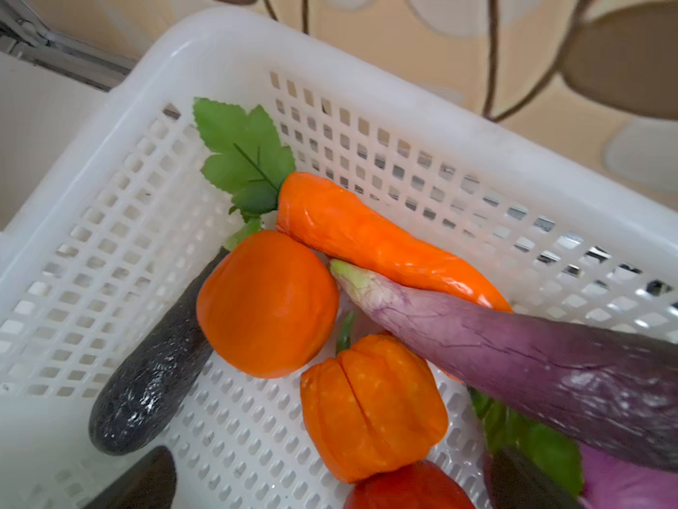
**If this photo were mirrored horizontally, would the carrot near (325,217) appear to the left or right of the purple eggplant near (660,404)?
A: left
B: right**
B

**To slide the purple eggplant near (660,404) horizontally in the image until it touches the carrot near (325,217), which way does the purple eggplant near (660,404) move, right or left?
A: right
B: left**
B

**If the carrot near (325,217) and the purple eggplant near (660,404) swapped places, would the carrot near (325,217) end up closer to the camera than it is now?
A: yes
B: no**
A

